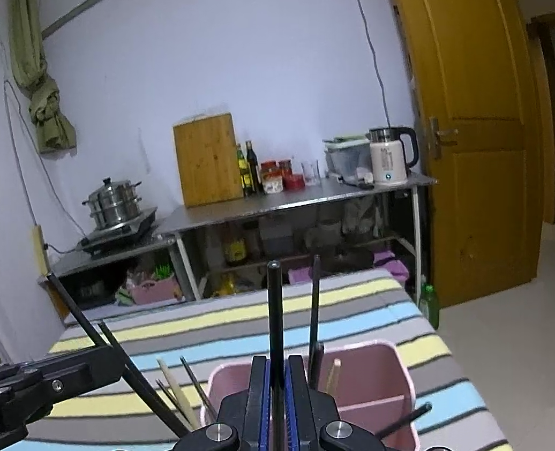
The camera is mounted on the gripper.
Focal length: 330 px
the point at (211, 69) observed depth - 5.0 feet
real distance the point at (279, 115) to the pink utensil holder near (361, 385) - 5.0 feet
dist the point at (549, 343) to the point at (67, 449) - 5.9 feet
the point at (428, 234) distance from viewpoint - 4.9 feet
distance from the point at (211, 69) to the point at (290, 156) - 2.0 feet
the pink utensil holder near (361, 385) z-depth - 0.8 feet
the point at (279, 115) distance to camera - 5.3 feet
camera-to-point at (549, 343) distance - 3.6 feet
